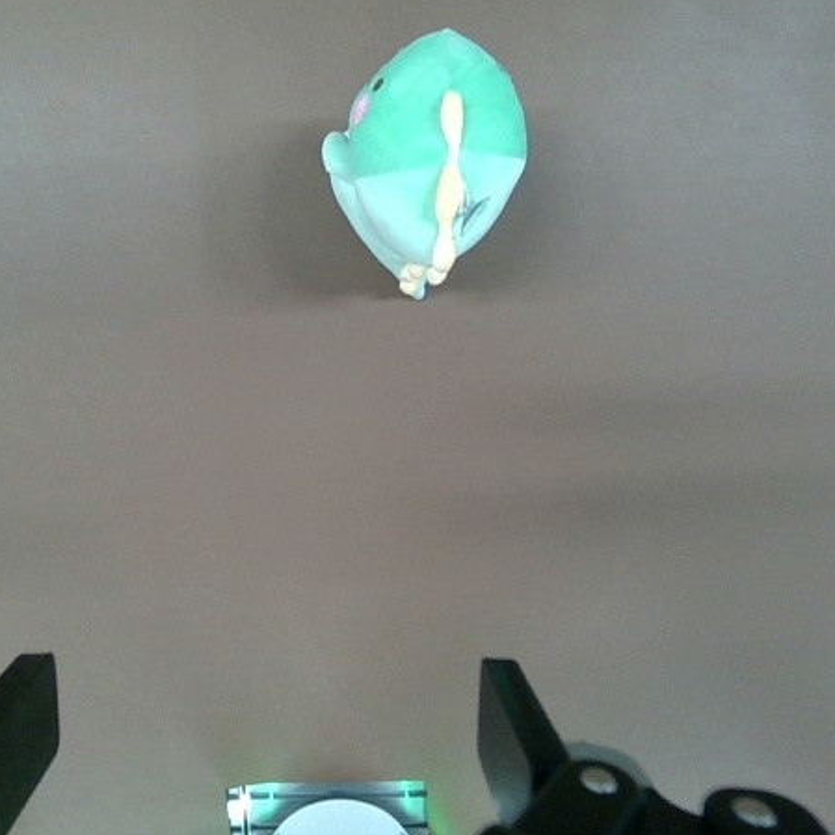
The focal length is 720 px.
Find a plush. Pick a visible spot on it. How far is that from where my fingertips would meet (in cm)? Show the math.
Where the fingertips would meet: pixel (275, 675), depth ≈ 16.4 cm
Plush: pixel (432, 151), depth ≈ 38.6 cm
Ahead = object depth − fingertip depth = 38.6 − 16.4 = 22.2 cm
Right of the fingertips ≈ 7.0 cm
Down from the fingertips ≈ -20.1 cm
Straight-line distance = √(ahead² + right² + down²) = √(22.2² + 7.0² + (-20.1)²) = 30.8 cm
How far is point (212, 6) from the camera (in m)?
0.53
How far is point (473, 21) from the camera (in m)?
0.53
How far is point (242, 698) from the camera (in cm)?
68.1
